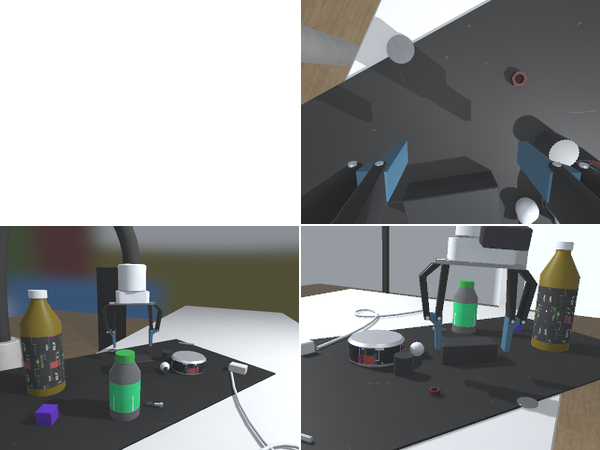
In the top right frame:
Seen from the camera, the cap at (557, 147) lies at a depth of 16cm.
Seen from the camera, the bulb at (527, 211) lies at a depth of 18cm.
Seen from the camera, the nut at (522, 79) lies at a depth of 17cm.
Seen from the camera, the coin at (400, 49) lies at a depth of 16cm.
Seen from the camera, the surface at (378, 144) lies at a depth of 18cm.
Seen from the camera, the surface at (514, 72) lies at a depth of 17cm.
